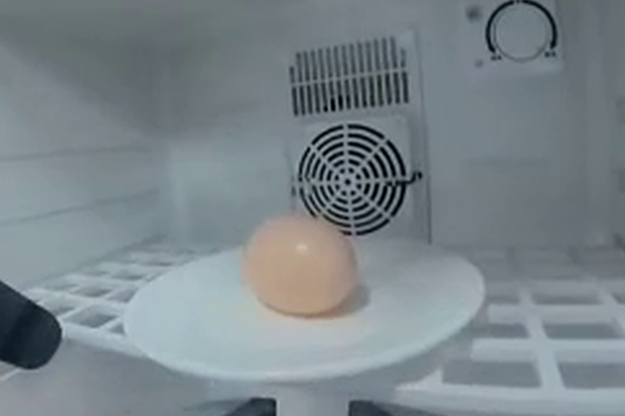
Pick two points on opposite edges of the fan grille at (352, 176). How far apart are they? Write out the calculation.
True span ~ 8.2 cm
Opposite edges: (305, 147), (401, 207)
Span in pixels = sqrt((401 - 305)**2 + (207 - 147)**2) = 113 px
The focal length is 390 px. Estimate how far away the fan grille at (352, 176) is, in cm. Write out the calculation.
Depth = focal length * true span / span in pixels = 390 * 8.2 / 113 = 28.3 cm
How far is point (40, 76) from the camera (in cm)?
22.4
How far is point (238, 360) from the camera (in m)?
0.132
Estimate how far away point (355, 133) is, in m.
0.267
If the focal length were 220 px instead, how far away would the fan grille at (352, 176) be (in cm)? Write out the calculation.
Depth = focal length * true span / span in pixels = 220 * 8.2 / 113 = 16.0 cm
